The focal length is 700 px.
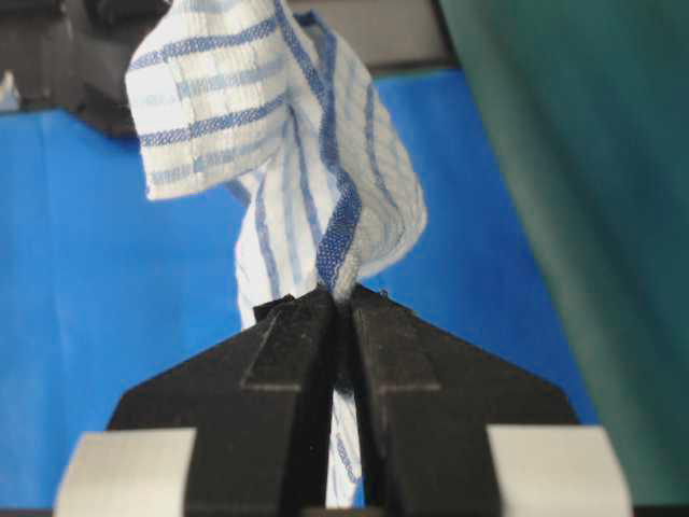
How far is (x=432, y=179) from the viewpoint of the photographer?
2.056 ft

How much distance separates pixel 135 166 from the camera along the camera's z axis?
23.79 inches

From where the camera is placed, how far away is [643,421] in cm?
52.3

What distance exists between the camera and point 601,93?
1.696 ft

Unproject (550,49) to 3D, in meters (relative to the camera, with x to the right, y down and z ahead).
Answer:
(0.168, -0.175, 0.559)

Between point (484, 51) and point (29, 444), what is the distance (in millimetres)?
503

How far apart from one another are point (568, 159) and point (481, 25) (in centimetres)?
16.7

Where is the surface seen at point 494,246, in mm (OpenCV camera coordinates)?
(134, -19, 608)

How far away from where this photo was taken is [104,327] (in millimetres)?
547

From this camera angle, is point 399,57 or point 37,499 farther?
point 399,57

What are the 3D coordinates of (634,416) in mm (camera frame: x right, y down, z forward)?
(223, 112, 529)

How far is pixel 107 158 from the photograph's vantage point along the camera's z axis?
604mm

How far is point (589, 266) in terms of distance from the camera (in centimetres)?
55.4

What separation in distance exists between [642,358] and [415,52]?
35.7cm

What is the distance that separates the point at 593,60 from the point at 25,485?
51.3 cm

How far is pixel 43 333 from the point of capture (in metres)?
0.540

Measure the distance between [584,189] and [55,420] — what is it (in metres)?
0.441

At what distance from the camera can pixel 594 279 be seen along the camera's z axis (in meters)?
0.551

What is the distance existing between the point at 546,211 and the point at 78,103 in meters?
0.419
